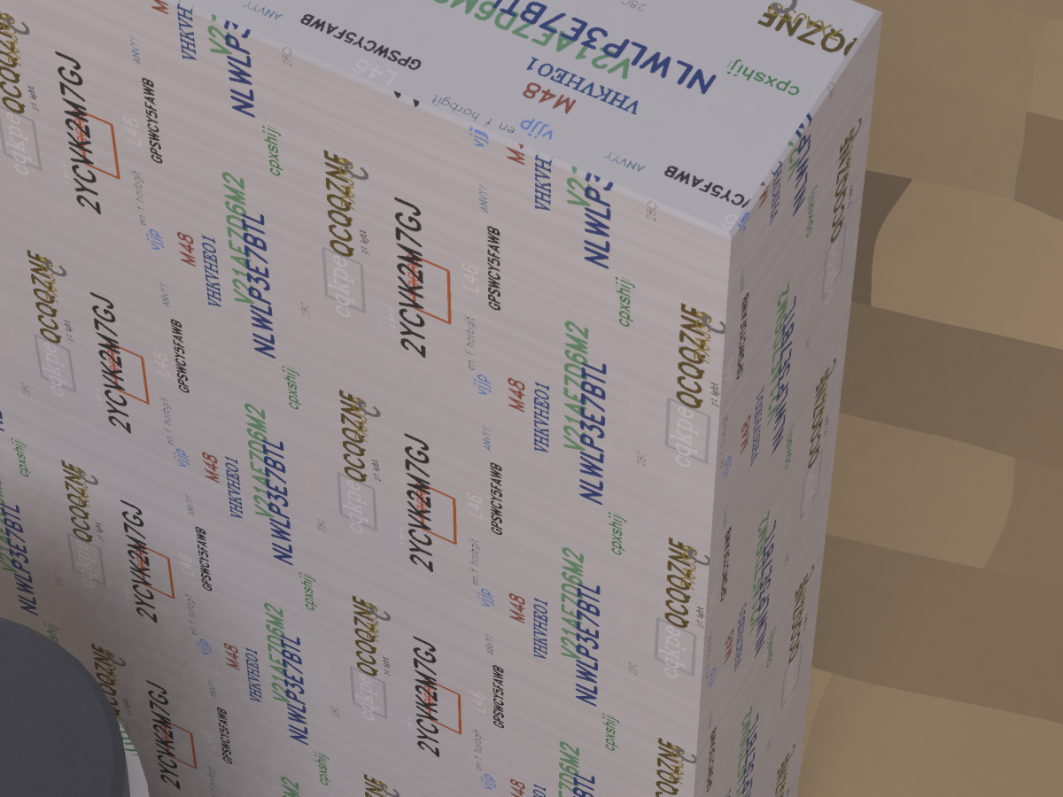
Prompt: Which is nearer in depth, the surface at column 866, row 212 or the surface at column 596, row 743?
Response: The surface at column 596, row 743

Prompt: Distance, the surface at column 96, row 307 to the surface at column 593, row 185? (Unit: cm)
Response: 14.1 centimetres

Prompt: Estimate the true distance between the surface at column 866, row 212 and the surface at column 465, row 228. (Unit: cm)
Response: 34.7 centimetres

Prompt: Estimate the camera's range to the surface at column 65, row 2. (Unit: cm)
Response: 65.9 centimetres

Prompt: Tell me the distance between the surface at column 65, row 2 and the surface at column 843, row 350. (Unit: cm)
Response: 15.8 centimetres

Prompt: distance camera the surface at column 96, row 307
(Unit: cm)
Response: 72.9 centimetres

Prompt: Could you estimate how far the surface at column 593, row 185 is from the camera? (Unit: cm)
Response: 62.2 centimetres

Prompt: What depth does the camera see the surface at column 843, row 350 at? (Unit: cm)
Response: 71.5 centimetres

